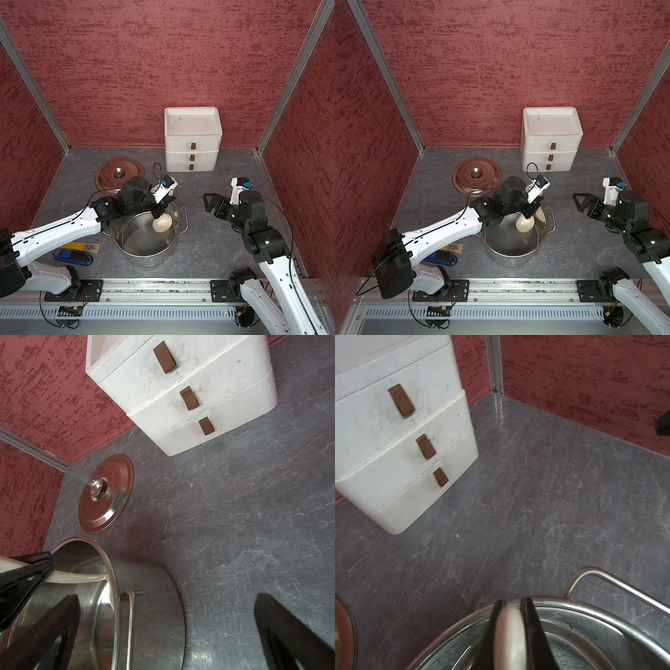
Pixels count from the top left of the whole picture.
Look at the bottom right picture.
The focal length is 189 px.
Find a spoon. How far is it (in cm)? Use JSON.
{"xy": [508, 630], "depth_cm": 7.0}
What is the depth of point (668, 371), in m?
0.430
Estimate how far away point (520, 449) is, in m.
0.506
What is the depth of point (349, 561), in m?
0.351
